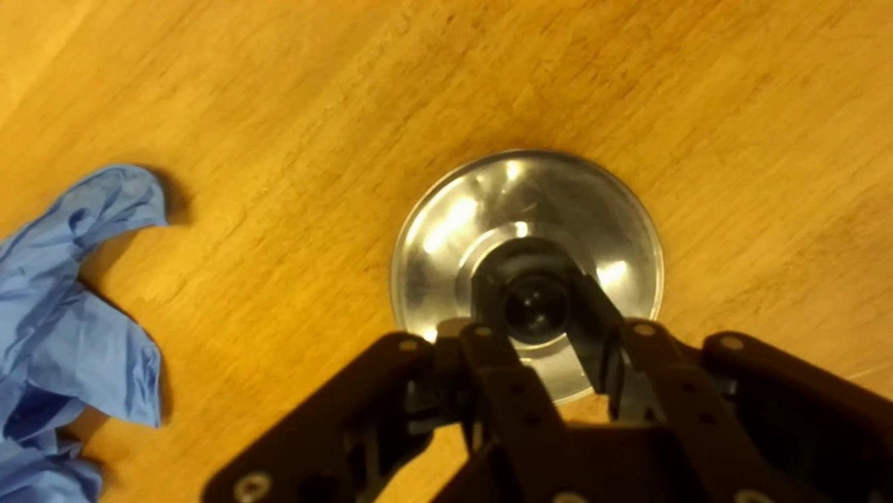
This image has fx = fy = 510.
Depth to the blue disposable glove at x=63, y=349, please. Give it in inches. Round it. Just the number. 8
